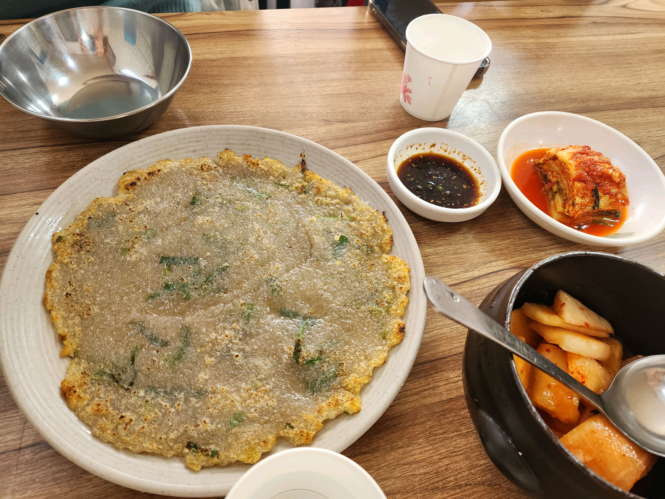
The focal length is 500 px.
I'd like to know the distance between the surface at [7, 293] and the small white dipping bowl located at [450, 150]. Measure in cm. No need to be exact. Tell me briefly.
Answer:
About 34 cm.
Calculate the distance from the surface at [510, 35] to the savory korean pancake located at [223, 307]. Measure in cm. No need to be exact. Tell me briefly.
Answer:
Estimated: 48 cm.
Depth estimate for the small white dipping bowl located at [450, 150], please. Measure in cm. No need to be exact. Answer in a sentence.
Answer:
That's 43 cm.
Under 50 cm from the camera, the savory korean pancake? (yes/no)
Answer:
Yes
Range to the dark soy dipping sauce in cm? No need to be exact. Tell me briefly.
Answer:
41 cm, roughly.
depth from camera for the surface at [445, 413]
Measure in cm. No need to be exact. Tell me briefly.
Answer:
Somewhere near 31 cm.
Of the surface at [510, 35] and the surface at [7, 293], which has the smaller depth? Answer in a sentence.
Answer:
Pretty sure it's the surface at [7, 293].
